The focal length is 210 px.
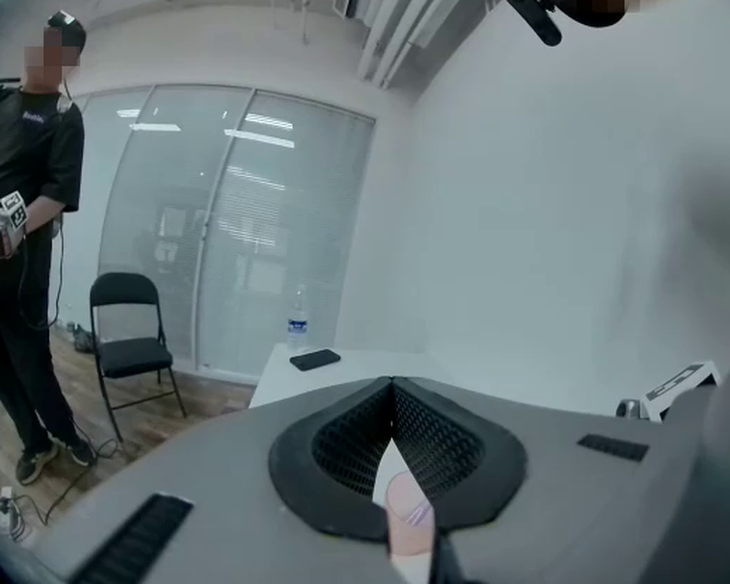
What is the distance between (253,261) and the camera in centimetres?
149.9

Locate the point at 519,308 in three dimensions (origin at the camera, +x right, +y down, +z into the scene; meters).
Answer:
(0.422, 0.054, 0.494)

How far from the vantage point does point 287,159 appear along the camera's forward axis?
4.686 ft

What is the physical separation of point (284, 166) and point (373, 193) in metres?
0.72

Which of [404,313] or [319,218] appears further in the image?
[319,218]

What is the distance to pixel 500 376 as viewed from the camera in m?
0.52

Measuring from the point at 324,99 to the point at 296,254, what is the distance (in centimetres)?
133.9

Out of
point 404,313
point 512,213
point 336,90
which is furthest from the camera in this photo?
point 336,90

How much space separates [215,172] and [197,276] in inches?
31.30

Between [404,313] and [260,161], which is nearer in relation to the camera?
[404,313]

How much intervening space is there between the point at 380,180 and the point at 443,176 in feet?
2.47

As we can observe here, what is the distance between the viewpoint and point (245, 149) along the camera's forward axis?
4.406ft

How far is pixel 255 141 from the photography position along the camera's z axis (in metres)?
1.35

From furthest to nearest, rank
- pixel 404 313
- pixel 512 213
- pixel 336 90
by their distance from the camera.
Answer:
pixel 336 90 → pixel 404 313 → pixel 512 213

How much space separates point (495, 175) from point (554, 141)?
0.24 m

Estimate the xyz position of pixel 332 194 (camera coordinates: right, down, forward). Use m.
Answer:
(-0.263, -0.748, 1.544)

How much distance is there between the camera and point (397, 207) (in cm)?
159.8

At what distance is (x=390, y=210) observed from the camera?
1.62 meters

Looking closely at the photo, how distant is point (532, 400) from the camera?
0.41 metres

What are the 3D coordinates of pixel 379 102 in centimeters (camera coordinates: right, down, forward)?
(8.2, -168.8, 146.7)

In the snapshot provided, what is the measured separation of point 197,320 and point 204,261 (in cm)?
45.6

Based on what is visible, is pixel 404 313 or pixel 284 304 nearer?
pixel 404 313

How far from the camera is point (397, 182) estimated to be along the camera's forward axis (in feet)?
5.26
